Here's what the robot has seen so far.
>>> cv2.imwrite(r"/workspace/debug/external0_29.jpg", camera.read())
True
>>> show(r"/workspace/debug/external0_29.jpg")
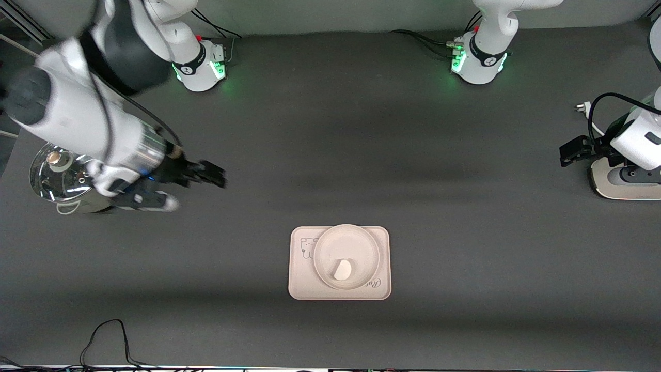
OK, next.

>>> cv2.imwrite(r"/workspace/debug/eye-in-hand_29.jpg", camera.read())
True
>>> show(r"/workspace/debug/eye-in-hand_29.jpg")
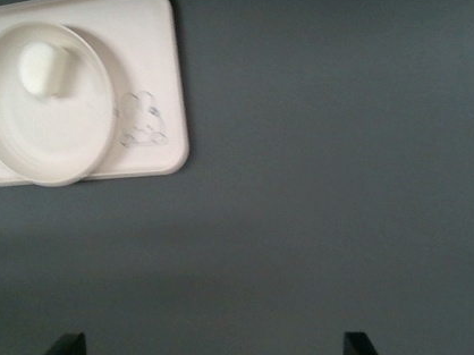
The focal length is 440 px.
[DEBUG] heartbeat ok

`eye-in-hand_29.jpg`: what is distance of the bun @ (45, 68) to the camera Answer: 0.534 meters
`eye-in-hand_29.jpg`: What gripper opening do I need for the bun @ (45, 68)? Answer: 0.053 meters
